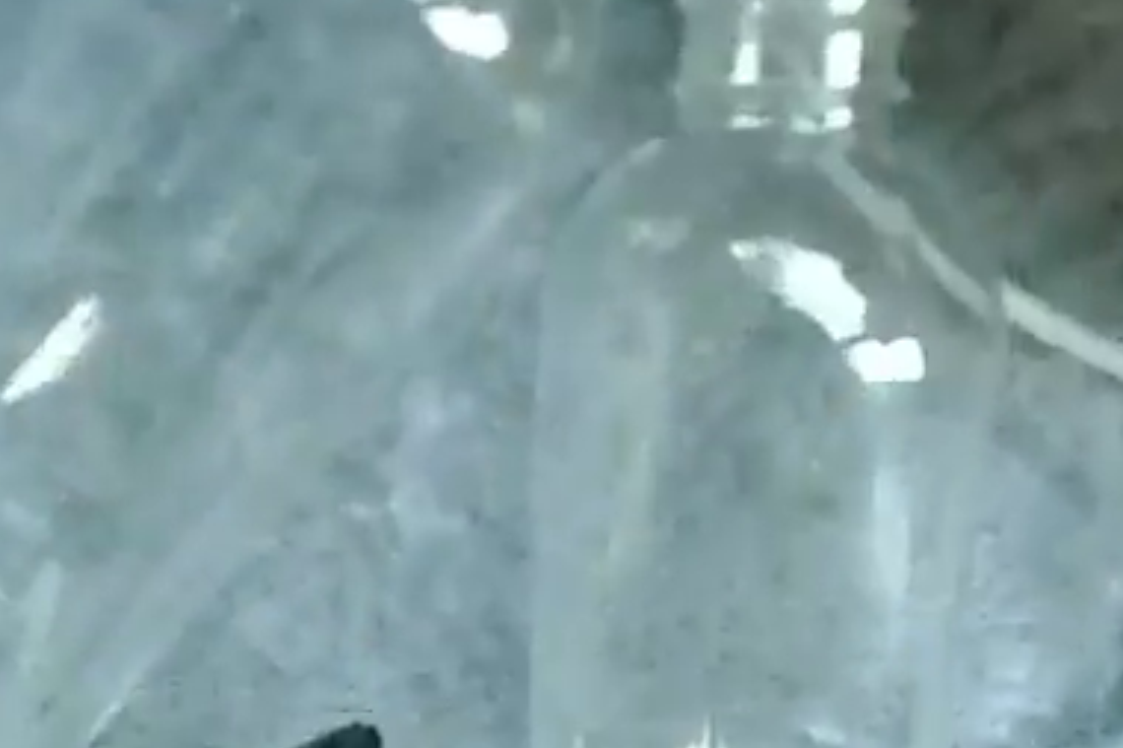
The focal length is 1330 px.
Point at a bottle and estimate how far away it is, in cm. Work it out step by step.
Pixel: (766, 388)
Edge pixels: (537, 535), (958, 565)
Size in the image = sqrt((958 - 537)^2 + (565 - 535)^2) = 422 px
Real size: about 4.7 cm
Distance = focal length * real size / size in the image = 1330 * 4.7 / 422 = 14.8 cm
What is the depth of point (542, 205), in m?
0.134
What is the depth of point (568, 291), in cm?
13.7
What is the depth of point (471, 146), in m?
0.133
